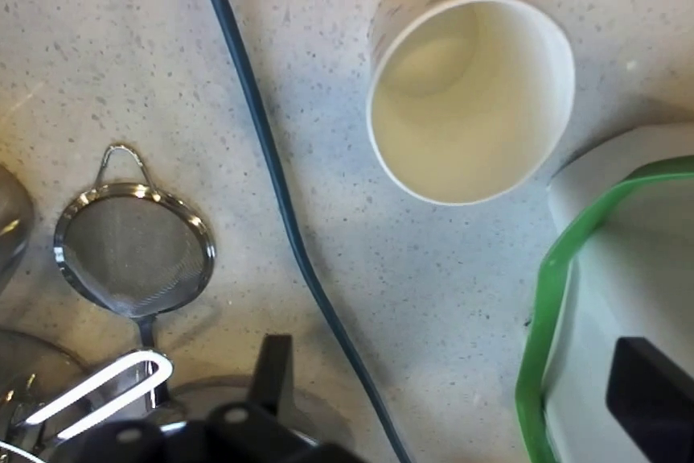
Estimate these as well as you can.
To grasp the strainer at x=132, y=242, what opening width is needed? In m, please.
0.097 meters.

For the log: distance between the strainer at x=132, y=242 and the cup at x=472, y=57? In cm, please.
23.3 centimeters.

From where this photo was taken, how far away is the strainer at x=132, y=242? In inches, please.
14.8 inches.

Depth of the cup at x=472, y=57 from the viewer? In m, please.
0.328 meters.

